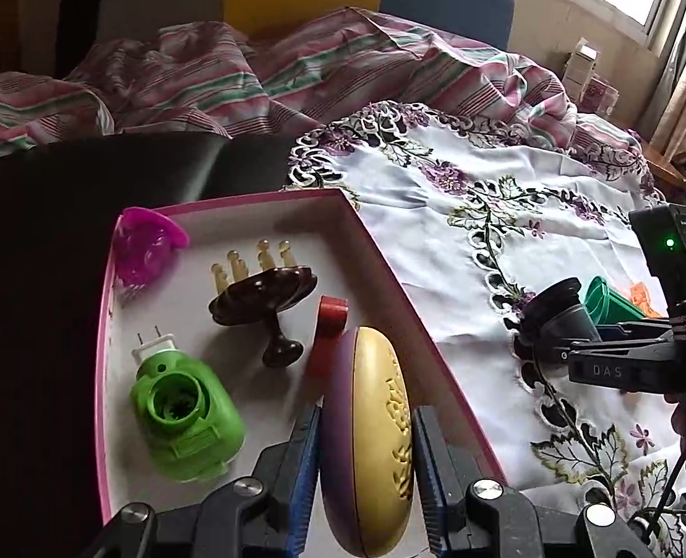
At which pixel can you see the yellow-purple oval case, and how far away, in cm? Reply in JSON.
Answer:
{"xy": [372, 440], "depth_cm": 9.2}

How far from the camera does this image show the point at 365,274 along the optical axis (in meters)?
0.28

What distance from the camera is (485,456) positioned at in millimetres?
169

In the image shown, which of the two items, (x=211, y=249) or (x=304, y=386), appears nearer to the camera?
(x=304, y=386)

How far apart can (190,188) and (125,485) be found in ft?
0.95

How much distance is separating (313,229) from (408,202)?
0.12 m

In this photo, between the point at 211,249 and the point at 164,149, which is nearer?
the point at 211,249

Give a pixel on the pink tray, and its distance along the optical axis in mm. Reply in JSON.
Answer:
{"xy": [396, 285], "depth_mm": 246}

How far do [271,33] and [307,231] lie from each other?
74.6 centimetres

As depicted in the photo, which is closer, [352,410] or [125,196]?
[352,410]

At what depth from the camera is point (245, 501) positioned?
7.0cm

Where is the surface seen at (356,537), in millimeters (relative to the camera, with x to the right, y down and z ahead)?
(3, 67, 83)

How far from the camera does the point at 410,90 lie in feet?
1.95

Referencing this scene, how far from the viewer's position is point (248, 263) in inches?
11.04

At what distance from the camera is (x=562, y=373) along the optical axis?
26.0 centimetres

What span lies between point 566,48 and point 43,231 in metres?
1.59

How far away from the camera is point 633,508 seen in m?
0.17

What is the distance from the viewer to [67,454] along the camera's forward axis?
0.16m

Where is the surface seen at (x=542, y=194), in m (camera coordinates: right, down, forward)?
(0.266, -0.121, 0.457)
